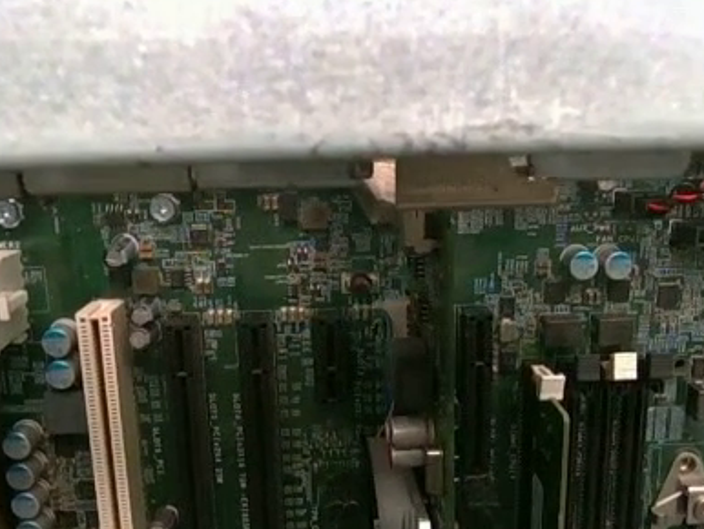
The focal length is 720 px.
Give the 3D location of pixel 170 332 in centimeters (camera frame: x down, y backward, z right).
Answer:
(1.8, -19.3, -4.8)

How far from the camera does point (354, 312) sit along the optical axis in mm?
203

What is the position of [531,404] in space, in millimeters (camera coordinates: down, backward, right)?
(39, -200, 51)

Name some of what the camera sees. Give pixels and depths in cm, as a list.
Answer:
- grey case wall (382, 44): 4.6 cm

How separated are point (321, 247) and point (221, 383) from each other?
49 millimetres

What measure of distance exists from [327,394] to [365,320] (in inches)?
0.93

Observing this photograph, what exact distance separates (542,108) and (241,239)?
15.8 centimetres

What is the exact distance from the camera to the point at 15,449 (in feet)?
0.66

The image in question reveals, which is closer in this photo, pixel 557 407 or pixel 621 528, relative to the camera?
pixel 557 407

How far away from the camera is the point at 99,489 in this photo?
0.642ft

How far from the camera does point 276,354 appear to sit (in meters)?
0.20

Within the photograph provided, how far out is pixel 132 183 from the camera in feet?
0.29

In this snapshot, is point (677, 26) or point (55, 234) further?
point (55, 234)

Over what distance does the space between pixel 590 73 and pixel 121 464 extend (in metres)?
0.18

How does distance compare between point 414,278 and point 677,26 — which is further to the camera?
point 414,278

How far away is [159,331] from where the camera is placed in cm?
19.9

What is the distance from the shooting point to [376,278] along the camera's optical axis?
0.20 m

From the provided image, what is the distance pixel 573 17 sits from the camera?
4.6 cm
